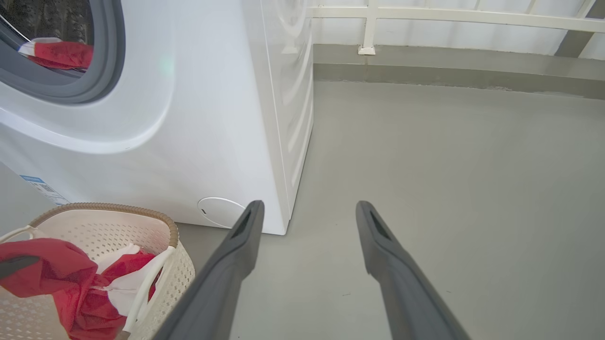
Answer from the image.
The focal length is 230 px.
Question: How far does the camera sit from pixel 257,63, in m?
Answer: 0.242 meters

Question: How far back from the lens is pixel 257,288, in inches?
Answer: 17.7 inches

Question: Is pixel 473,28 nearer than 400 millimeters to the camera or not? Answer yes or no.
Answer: no

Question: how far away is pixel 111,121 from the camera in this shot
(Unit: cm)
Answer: 34.4 centimeters

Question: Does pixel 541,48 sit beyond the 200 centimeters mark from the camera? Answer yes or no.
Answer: no

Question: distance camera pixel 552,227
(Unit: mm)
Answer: 502 millimeters

